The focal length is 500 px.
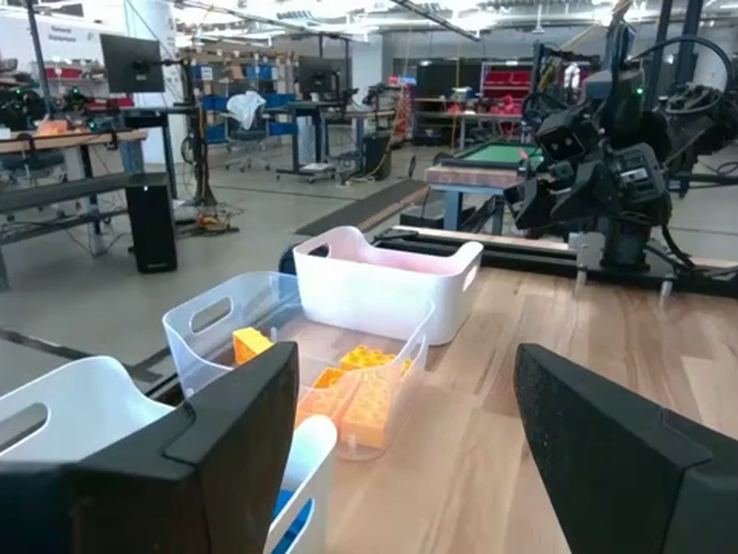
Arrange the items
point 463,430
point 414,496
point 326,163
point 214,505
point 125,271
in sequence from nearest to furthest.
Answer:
1. point 214,505
2. point 414,496
3. point 463,430
4. point 125,271
5. point 326,163

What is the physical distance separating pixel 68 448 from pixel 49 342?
237.7cm

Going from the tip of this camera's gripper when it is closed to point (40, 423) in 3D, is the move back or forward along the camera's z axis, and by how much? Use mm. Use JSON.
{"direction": "forward", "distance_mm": 211}

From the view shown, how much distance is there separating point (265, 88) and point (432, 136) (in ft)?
5.840

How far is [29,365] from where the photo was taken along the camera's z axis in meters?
2.129

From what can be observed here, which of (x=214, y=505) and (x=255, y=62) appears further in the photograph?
(x=255, y=62)

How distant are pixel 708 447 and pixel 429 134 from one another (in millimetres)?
4969

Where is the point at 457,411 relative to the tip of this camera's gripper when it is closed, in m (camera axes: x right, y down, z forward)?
(0.061, 0.089, 0.295)

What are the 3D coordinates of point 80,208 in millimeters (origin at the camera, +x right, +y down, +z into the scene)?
(-2192, -521, 3776)

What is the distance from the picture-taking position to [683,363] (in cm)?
47.7

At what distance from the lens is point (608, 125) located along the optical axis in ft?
1.693

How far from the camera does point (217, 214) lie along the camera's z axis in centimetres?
419.6

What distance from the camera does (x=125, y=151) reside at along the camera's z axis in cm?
350.9

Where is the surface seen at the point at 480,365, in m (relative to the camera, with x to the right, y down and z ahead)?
(0.106, 0.084, 0.475)

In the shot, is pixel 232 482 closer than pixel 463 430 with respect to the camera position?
Yes

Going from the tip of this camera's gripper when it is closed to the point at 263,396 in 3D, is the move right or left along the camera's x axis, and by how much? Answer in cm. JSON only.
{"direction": "left", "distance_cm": 2.8}

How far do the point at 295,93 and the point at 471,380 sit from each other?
5.031m

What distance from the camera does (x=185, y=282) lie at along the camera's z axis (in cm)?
301.0

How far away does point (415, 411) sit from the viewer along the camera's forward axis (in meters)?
0.403

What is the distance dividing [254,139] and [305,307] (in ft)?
15.748

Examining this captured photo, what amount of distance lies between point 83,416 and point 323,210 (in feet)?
13.640

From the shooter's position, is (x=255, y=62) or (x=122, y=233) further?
(x=255, y=62)

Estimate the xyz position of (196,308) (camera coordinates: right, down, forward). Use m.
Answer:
(-0.147, 0.027, 0.424)

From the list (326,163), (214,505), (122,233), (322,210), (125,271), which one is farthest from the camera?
(326,163)

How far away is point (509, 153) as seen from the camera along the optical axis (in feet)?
7.151

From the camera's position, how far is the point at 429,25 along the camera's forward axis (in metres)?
4.679

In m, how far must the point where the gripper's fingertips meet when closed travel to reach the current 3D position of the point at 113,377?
0.275
